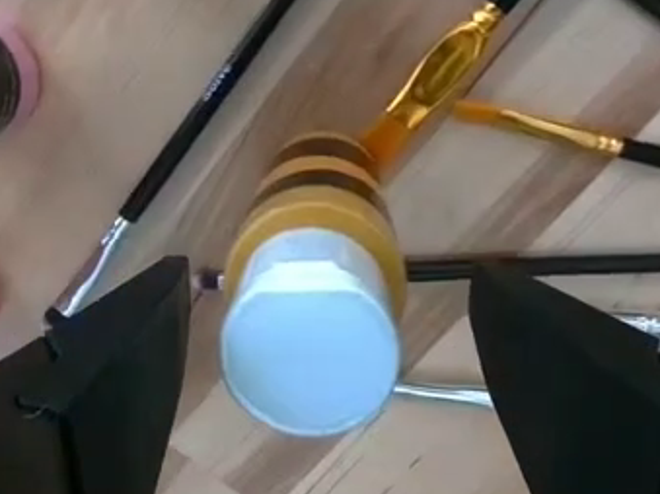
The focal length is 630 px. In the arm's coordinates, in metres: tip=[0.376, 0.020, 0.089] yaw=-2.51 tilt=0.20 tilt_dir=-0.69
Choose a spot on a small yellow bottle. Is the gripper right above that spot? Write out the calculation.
Small yellow bottle: pixel (310, 292)
Where the gripper would land: (333, 299)
Offset right in the image ≈ -0.003 m
Offset up in the image ≈ 0.007 m
Image right, in the arm's axes = (cos(yaw), sin(yaw)) = (cos(-2.51), sin(-2.51)) = (-0.807, -0.590)
Image up, in the arm's axes = (-sin(yaw), cos(yaw)) = (0.590, -0.807)
Move = offset right × image right + offset up × image up = -0.003 × (-0.807, -0.590) + 0.007 × (0.590, -0.807) = (0.007, -0.004) m
New position = tip + move = (0.376, 0.020) + (0.007, -0.004) = (0.383, 0.016) m
Distance to move = √(0.007² + (-0.004)²) = 0.008 m
Lined up (within 0.02 m)? 0.008 < 0.02, so yes
